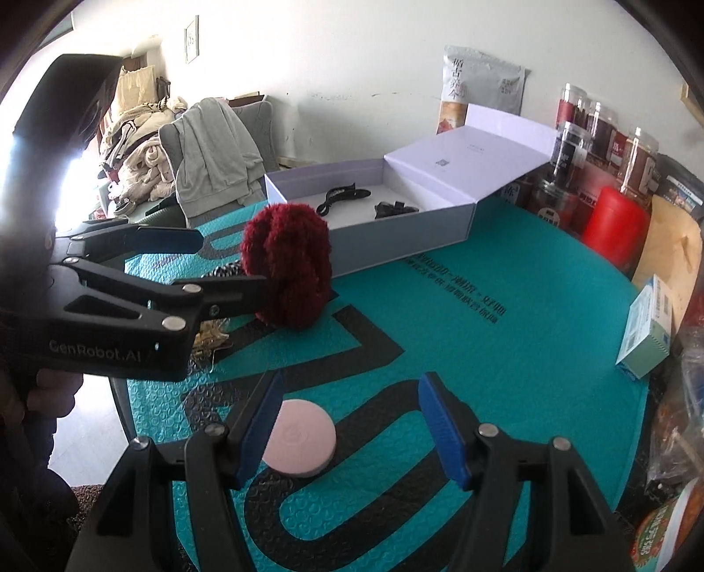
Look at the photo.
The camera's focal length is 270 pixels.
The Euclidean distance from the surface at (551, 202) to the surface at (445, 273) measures 23.6 centimeters.
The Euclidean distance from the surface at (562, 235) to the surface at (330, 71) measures 82.5 centimeters.
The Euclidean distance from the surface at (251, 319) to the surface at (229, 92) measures 149.8 centimeters.
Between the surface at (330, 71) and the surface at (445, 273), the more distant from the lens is the surface at (330, 71).
